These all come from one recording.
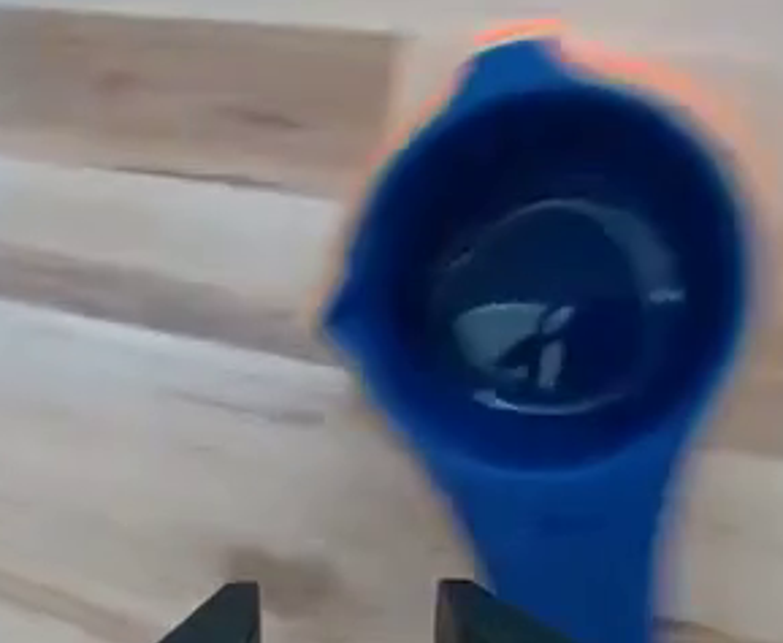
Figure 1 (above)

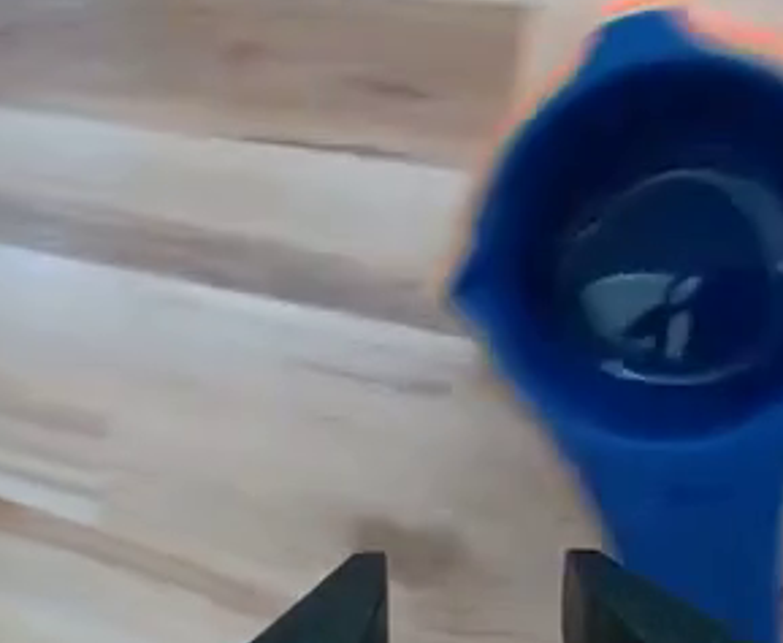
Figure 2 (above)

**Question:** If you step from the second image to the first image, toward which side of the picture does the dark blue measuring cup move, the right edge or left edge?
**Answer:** left edge

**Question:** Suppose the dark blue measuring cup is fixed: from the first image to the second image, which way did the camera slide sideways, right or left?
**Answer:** left

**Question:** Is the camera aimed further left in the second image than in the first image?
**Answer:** yes

